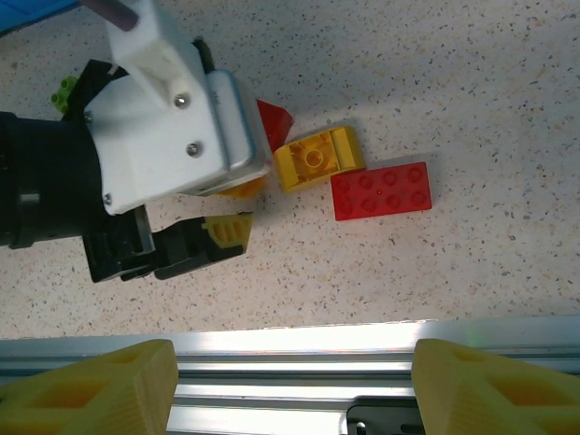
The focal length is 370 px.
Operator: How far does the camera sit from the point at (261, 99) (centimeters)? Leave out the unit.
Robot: 29.4
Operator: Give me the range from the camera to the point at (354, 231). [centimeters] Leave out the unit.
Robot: 26.9
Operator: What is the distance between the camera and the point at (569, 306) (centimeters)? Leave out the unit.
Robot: 22.9
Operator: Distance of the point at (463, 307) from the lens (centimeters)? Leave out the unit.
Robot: 24.6
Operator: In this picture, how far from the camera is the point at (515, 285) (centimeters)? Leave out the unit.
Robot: 23.8
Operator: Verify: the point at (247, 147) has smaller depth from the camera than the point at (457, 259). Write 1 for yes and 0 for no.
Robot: 1
